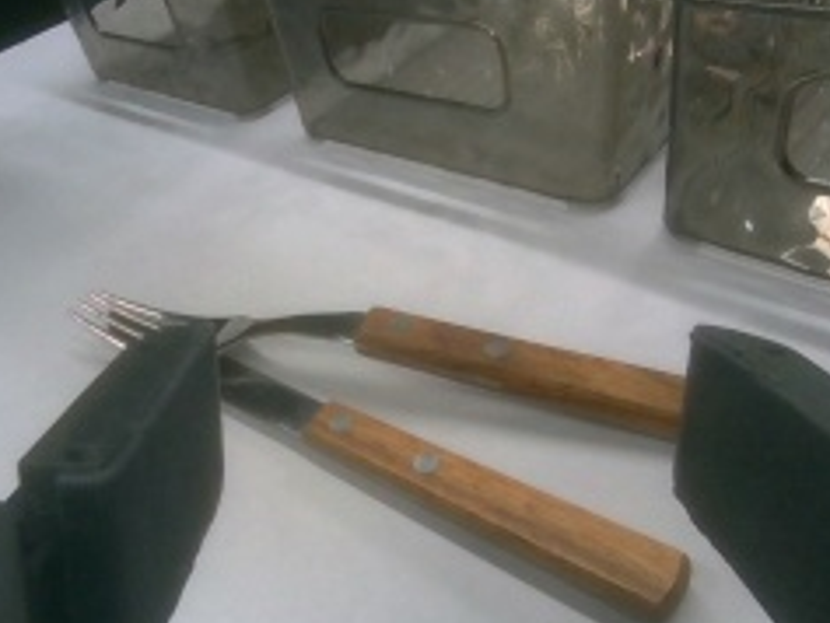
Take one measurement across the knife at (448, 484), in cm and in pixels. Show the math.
True size ≈ 1.4 cm
Edges: (437, 509), (462, 455)
Apparent size = √((462 − 437)² + (509 − 455)²) = 60 px
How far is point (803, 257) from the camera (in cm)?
21.3
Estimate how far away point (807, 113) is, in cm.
18.9
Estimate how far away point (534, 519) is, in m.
0.165
